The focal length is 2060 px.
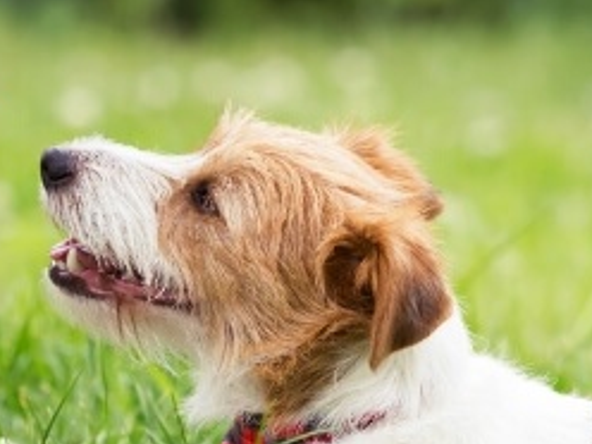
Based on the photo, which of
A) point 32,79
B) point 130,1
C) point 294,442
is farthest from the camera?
point 130,1

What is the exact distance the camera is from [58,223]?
2.54m

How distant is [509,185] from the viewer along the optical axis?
5.89 m

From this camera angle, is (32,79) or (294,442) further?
(32,79)

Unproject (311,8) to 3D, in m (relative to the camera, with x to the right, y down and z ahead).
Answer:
(0.07, -1.04, 10.04)

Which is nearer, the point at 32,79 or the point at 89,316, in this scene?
the point at 89,316

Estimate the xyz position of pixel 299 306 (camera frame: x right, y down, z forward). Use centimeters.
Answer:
(0, 10, 242)

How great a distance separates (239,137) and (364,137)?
20 cm

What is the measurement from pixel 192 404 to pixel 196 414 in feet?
0.07

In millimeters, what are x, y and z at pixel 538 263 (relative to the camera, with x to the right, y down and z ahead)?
(575, 99, 4910)

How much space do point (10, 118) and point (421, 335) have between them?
4333mm

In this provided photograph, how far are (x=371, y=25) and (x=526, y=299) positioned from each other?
543 cm

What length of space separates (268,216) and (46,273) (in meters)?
0.31

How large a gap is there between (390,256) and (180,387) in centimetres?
97

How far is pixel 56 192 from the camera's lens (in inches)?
99.7

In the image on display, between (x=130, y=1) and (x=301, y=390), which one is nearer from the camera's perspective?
(x=301, y=390)

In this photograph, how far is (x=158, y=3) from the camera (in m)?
10.1

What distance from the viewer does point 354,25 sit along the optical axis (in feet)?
32.3

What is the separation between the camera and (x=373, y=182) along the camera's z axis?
2.55 m

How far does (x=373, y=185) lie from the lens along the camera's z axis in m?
2.54

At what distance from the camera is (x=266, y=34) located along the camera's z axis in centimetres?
969

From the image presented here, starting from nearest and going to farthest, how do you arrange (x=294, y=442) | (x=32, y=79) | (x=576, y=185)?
(x=294, y=442)
(x=576, y=185)
(x=32, y=79)

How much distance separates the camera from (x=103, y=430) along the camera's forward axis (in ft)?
9.48
